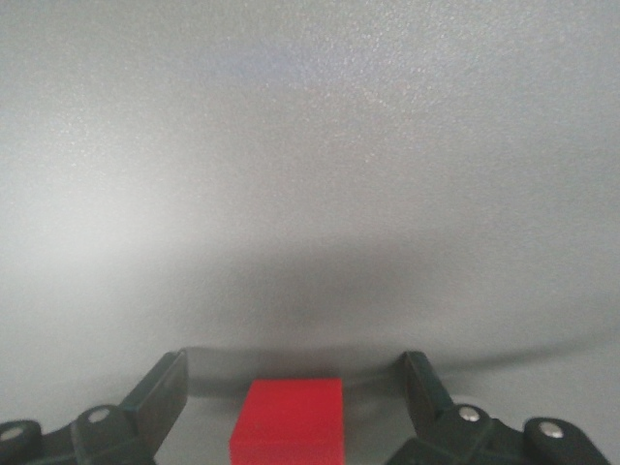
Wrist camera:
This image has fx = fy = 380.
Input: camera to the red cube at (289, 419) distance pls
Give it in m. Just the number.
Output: 0.120
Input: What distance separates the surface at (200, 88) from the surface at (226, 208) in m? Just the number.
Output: 0.042
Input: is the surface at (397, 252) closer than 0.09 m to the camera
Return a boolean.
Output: False
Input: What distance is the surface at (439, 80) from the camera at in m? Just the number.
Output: 0.124
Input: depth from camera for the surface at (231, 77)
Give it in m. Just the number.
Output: 0.127
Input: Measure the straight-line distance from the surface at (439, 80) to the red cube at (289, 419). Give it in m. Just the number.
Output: 0.122
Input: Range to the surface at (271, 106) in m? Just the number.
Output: 0.128
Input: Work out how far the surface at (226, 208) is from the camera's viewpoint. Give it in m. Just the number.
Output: 0.134
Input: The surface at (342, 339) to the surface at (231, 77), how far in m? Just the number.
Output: 0.102
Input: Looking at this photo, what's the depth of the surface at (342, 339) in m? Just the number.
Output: 0.140
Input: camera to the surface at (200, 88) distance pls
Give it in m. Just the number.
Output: 0.128
